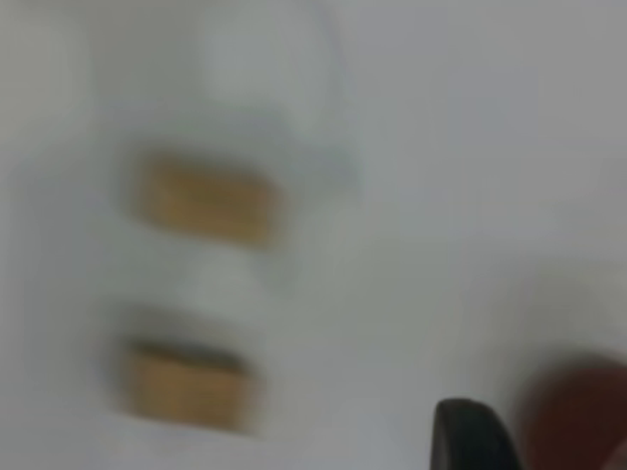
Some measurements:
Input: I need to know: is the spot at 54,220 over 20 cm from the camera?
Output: Yes.
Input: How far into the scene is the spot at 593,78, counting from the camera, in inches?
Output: 17.6 in.
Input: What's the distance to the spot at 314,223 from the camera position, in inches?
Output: 16.9 in.
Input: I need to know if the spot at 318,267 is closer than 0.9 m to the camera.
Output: Yes.
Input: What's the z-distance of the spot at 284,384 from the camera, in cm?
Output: 43.8 cm.
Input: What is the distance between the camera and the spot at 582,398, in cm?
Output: 42.9 cm.
